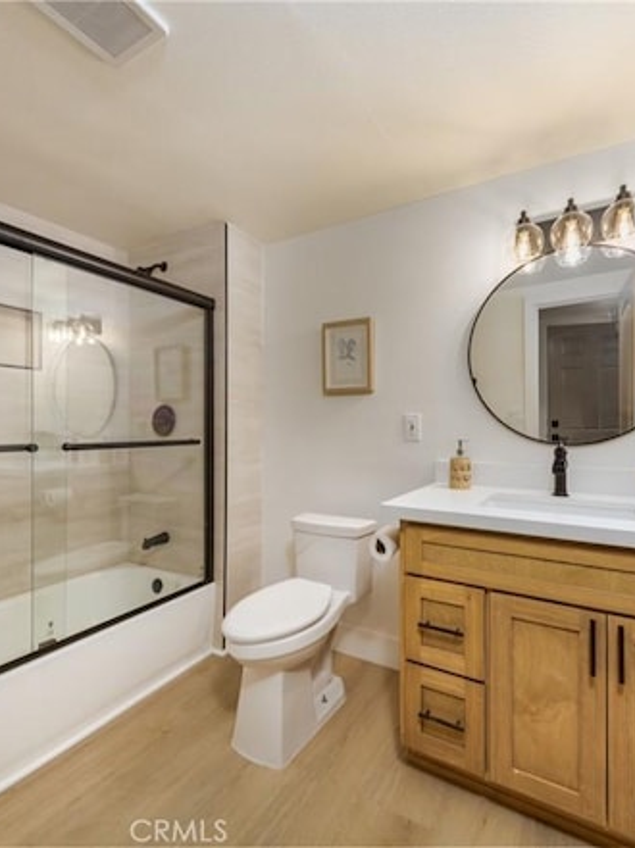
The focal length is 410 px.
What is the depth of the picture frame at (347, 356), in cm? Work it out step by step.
Endpoints: (347, 319), (347, 396)
True size ≈ 38.3 cm
Size in pixels = 396 − 319 = 77 px
Distance = focal length × true size / size in pixels = 410 × 38.3 / 77 = 203.9 cm
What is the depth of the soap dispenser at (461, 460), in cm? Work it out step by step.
Endpoints: (460, 438), (460, 489)
True size ≈ 20.9 cm
Size in pixels = 489 − 438 = 51 px
Distance = focal length × true size / size in pixels = 410 × 20.9 / 51 = 168.0 cm
